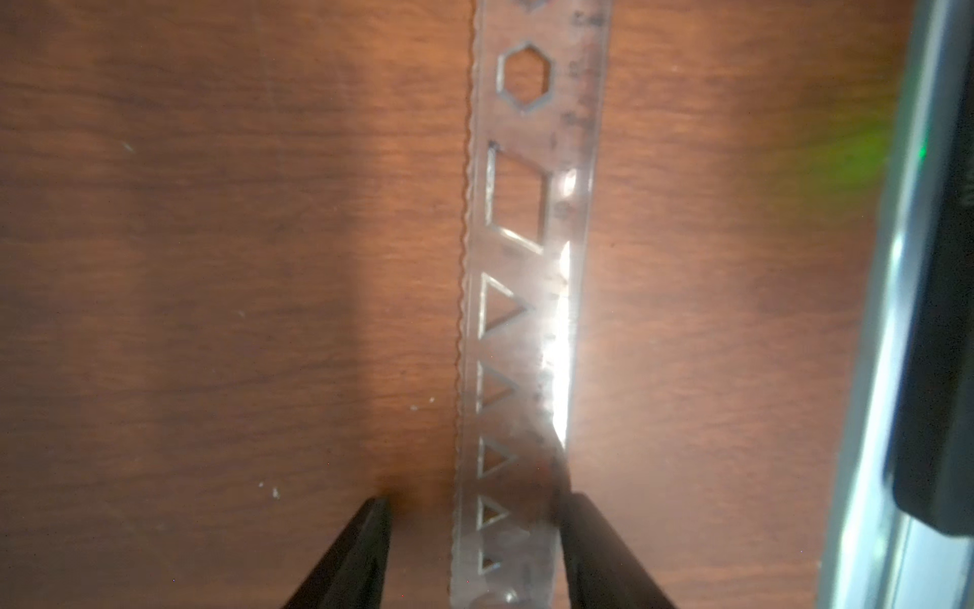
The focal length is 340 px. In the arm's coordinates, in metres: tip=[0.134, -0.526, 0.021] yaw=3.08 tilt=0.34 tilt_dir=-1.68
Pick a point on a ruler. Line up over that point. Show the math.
Ruler: at (522, 271)
Spot straight below the gripper: (481, 501)
Gap right in the image: about 0.010 m
Gap up in the image: about 0.060 m
Image right, in the arm's axes = (cos(yaw), sin(yaw)) = (cos(3.08), sin(3.08)) = (-0.998, 0.062)
Image up, in the arm's axes = (-sin(yaw), cos(yaw)) = (-0.062, -0.998)
Move = gap right * image right + gap up * image up = 0.010 * (-0.998, 0.062) + 0.060 * (-0.062, -0.998) = (-0.014, -0.059) m
Target = tip + move = (0.134, -0.526) + (-0.014, -0.059) = (0.120, -0.585) m
Distance to move = sqrt((-0.014)^2 + (-0.059)^2) = 0.061 m
Lined up already (within 0.02 m)? 0.061 >= 0.02, so no
